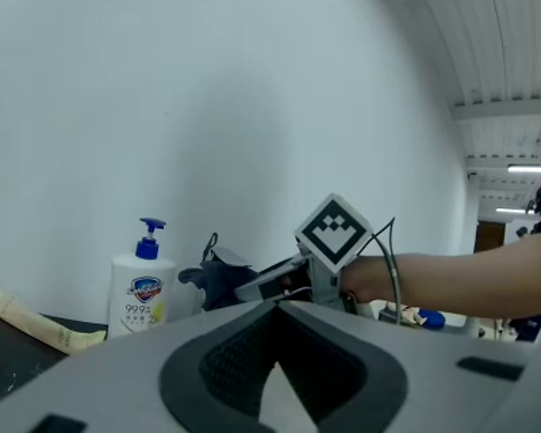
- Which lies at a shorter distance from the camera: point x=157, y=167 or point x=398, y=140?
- Point x=157, y=167
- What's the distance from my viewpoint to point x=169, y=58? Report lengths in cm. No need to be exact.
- 29 centimetres
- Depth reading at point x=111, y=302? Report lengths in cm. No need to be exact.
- 24 centimetres
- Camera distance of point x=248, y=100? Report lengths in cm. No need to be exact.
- 39 centimetres
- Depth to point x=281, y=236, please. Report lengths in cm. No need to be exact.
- 48 centimetres
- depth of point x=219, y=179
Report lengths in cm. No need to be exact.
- 38 centimetres
